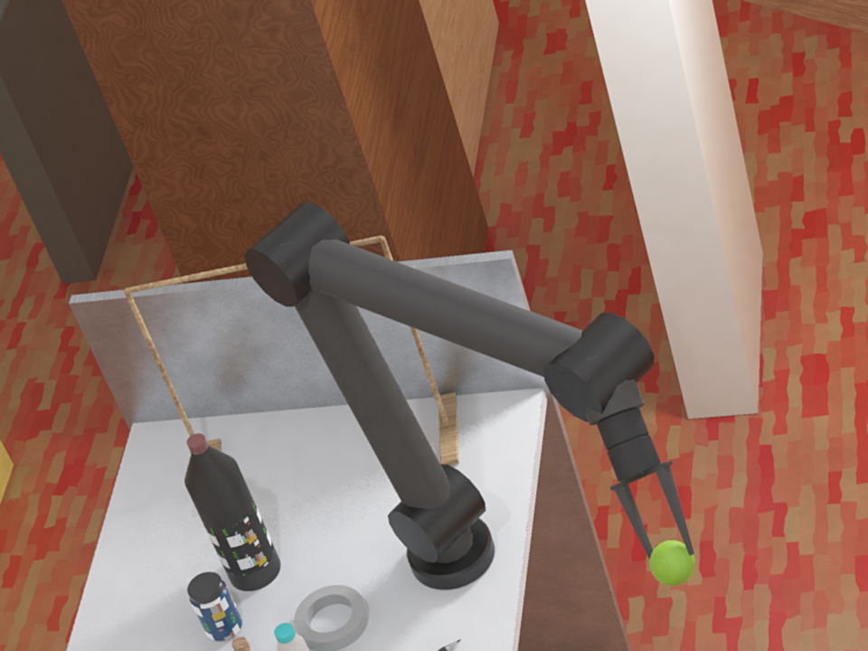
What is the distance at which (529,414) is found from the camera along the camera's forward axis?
12.642ft

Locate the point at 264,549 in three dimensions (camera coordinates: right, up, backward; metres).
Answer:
(-0.270, -0.357, -3.681)

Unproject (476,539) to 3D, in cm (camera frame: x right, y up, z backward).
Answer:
(6.6, -33.6, -363.2)

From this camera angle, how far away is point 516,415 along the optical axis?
3.859 m

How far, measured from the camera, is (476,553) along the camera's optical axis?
11.843 ft

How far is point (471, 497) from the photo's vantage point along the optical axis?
3.563 metres

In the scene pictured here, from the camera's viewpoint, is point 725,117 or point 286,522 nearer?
point 286,522

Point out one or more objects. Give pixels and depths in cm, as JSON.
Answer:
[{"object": "cylinder", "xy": [240, 644], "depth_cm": 361.1}, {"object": "bottle", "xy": [231, 516], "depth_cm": 360.1}]

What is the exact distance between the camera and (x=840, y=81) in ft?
18.117

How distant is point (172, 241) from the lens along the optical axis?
4.702 meters

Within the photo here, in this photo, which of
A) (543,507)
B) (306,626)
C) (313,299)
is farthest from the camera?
(543,507)

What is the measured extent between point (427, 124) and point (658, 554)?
2.035 metres

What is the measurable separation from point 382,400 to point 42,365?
7.295 feet

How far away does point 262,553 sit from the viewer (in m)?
3.680

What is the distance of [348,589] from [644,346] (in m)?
0.750

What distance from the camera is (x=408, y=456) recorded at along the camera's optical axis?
348.5cm

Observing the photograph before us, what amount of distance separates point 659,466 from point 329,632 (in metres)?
0.718

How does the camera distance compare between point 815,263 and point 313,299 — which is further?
point 815,263
